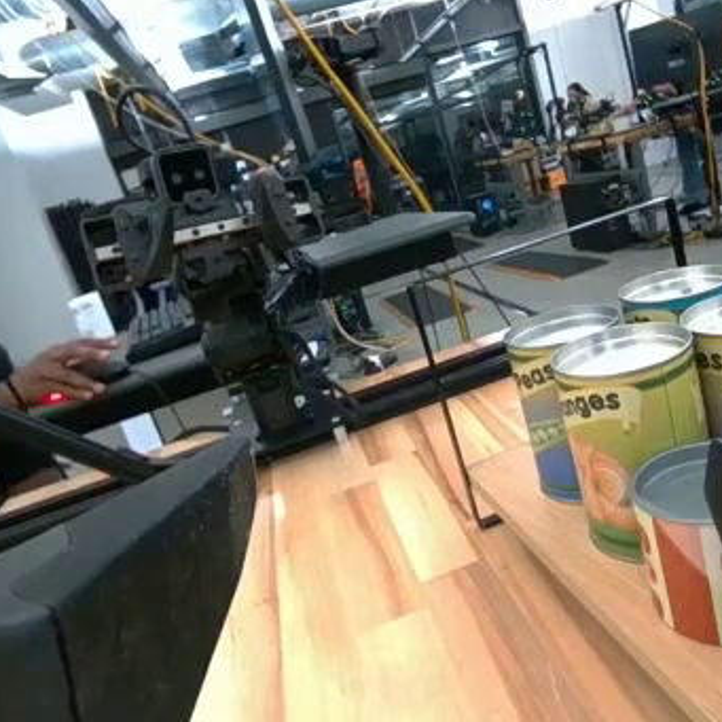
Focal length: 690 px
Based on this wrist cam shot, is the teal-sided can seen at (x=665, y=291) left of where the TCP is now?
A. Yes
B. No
B
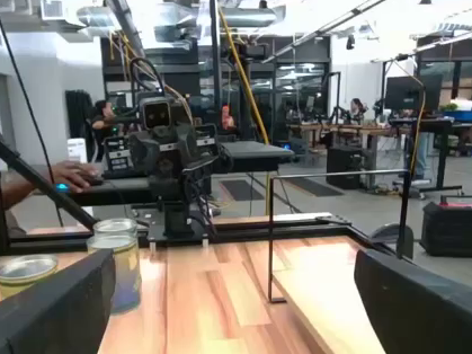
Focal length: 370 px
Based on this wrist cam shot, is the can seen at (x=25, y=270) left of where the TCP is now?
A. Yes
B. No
A
